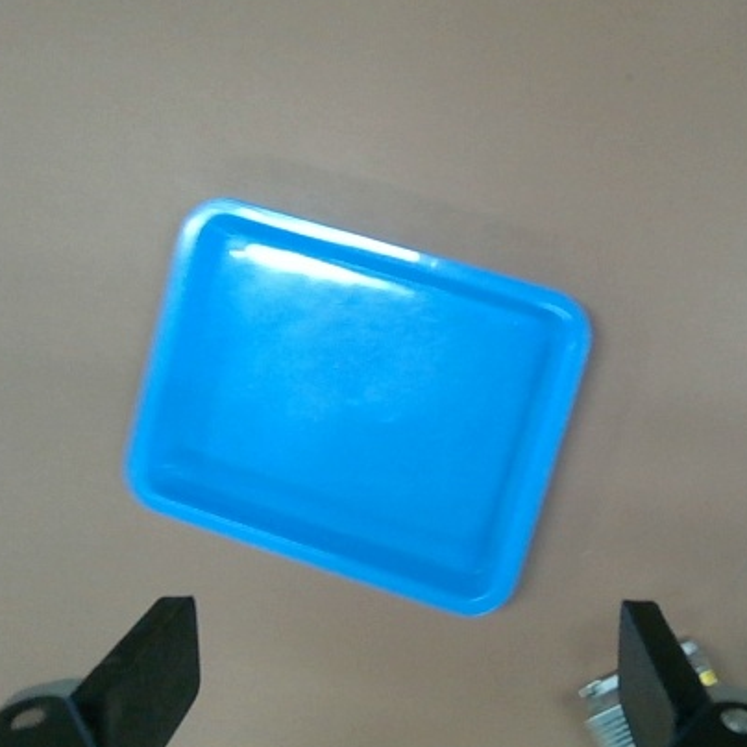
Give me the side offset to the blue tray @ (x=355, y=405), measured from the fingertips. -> 7.1 cm left
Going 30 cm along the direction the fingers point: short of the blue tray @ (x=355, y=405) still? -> Yes
